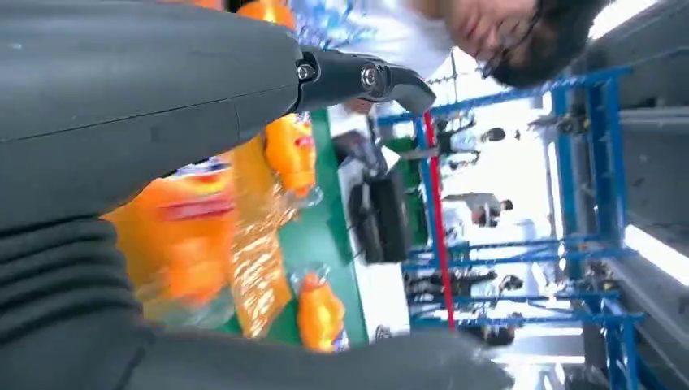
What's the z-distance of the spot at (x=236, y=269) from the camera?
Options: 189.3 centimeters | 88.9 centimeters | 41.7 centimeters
41.7 centimeters
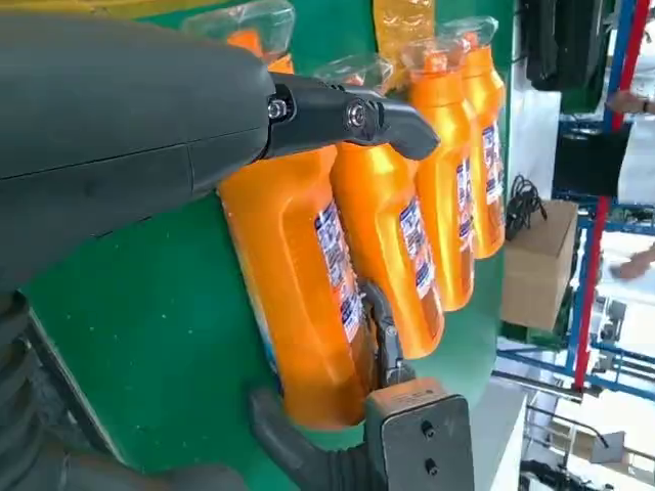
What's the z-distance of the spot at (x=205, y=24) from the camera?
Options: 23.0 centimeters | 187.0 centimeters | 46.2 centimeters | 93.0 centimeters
23.0 centimeters
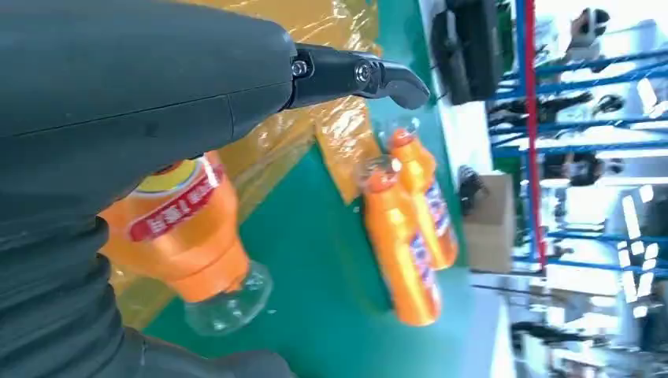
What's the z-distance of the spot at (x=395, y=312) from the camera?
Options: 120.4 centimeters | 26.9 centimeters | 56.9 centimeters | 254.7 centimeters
56.9 centimeters
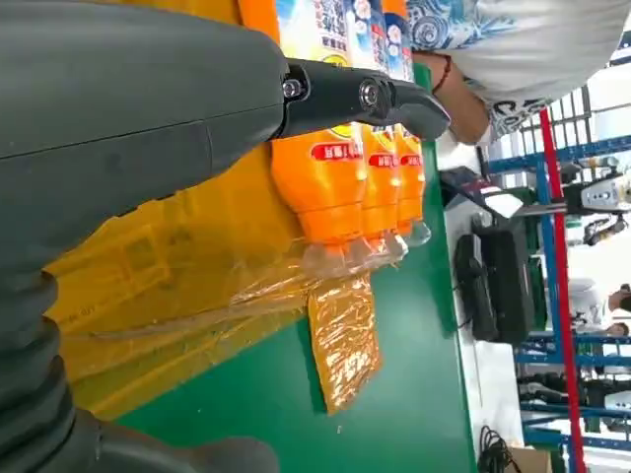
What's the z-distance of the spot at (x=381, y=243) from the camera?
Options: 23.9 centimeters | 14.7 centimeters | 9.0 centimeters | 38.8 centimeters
38.8 centimeters
